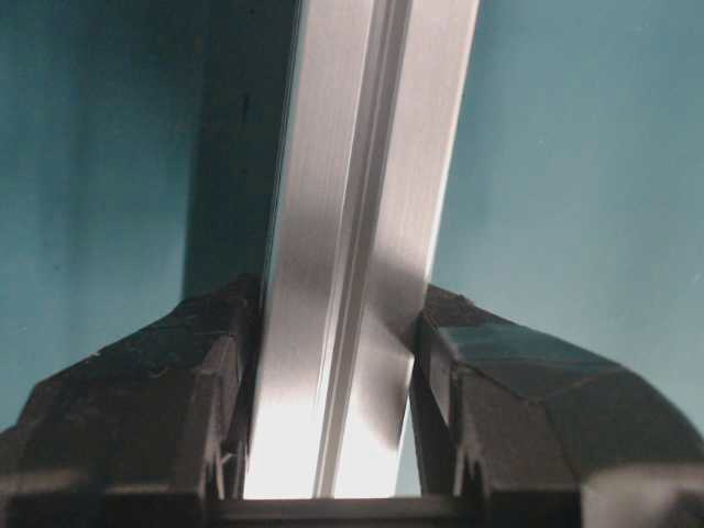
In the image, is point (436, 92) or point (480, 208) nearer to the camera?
point (436, 92)

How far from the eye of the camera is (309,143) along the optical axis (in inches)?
4.64

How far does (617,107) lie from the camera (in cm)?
16.7

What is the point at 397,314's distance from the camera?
125 millimetres

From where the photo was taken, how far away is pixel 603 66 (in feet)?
0.539

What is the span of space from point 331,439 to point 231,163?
0.220 feet

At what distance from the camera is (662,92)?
16.6cm

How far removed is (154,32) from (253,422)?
86mm

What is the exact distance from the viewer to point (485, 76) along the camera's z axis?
16.2 centimetres

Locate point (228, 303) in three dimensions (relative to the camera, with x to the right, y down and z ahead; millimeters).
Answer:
(-20, 8, 124)

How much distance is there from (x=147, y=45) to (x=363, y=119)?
0.198 ft

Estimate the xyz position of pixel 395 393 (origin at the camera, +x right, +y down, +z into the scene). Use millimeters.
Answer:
(10, 25, 129)

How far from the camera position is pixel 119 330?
6.65 inches

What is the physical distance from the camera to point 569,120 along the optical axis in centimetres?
16.8

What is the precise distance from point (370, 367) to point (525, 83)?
3.21 inches

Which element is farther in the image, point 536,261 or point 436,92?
point 536,261

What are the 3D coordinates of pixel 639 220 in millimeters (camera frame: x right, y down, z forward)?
(74, -10, 173)

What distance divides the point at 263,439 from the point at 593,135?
0.106 meters

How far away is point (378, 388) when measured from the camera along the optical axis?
12.8 centimetres

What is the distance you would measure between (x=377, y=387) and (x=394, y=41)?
61 mm
